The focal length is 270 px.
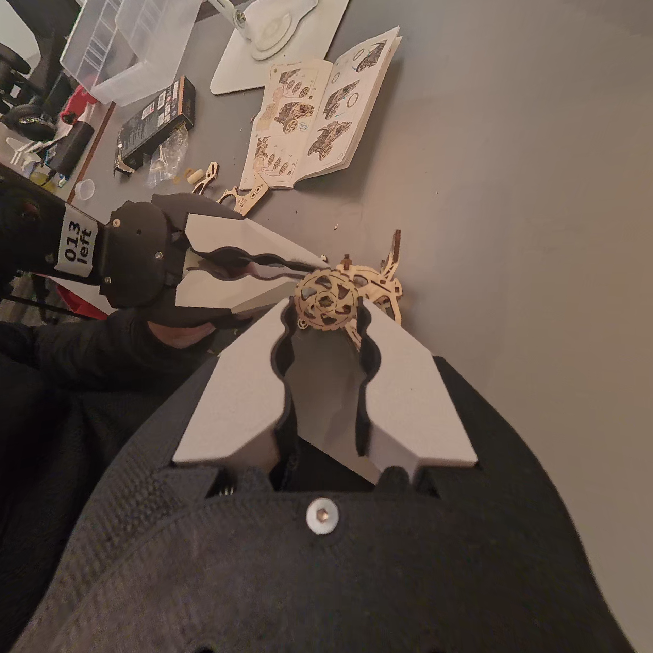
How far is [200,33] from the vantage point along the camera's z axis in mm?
515

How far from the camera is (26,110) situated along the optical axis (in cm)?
70.4

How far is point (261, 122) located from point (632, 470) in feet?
1.527

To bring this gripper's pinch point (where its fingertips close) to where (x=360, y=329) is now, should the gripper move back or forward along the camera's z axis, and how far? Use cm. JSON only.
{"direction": "back", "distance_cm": 2.8}

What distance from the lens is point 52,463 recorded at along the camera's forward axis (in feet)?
0.678

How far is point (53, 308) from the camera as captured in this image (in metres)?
1.582

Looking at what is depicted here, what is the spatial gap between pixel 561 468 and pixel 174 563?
0.211 m

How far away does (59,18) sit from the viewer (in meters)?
1.068

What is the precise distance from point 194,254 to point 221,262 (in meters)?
0.022

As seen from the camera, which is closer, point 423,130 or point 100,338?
point 423,130

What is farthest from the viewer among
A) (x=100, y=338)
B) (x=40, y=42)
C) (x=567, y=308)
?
(x=40, y=42)

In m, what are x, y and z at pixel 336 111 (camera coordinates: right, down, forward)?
(0.011, -0.226, 0.288)

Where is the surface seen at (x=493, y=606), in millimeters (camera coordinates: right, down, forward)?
(24, 41, 40)

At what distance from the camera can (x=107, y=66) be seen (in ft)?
1.913

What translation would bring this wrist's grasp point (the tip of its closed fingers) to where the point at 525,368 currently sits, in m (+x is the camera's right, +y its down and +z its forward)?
(0.134, 0.043, 0.032)

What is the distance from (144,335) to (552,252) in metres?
0.346

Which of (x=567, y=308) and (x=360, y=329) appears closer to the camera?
(x=360, y=329)

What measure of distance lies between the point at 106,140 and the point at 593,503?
929 millimetres

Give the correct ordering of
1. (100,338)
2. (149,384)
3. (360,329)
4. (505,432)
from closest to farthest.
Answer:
(505,432) < (360,329) < (100,338) < (149,384)

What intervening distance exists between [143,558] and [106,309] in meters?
0.520

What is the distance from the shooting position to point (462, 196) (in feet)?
0.753

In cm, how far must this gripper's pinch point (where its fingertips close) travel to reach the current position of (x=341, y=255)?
13.0

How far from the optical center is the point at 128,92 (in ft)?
1.795

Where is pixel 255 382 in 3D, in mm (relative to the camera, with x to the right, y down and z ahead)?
(-22, 17, 83)

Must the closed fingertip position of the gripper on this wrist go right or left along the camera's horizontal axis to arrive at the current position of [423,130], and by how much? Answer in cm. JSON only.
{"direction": "right", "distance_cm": 9.2}

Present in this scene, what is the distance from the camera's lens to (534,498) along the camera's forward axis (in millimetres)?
56
